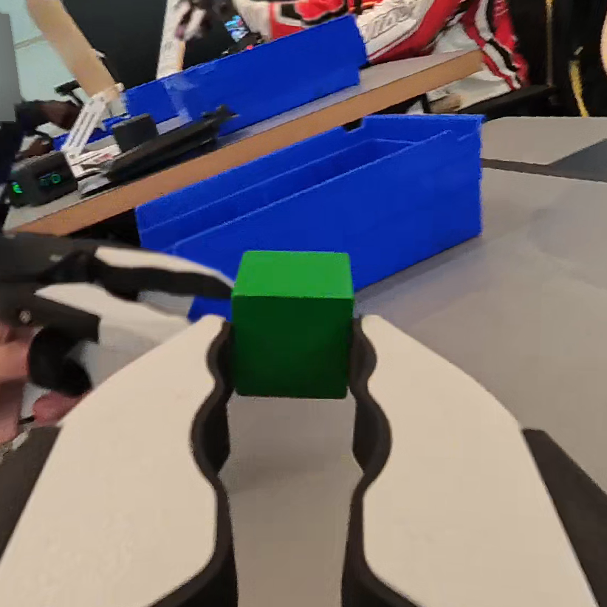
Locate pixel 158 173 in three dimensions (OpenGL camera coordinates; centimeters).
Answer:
(-19.6, 16.8, -82.2)

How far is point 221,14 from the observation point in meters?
2.904

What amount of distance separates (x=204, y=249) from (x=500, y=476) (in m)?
0.386

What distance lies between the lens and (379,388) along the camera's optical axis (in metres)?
0.101

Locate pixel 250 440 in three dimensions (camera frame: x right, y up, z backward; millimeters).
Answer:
(-34, -89, -369)

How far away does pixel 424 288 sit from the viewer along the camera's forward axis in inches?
19.48

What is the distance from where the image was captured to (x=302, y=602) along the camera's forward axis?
9.69 inches

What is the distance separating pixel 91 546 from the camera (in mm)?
70

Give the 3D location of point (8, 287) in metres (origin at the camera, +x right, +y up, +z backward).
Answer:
(-0.147, 0.006, -0.296)

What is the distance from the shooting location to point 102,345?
0.994 ft

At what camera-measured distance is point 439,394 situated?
0.330 ft

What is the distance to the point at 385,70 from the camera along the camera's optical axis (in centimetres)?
110.4

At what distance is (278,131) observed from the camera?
874mm
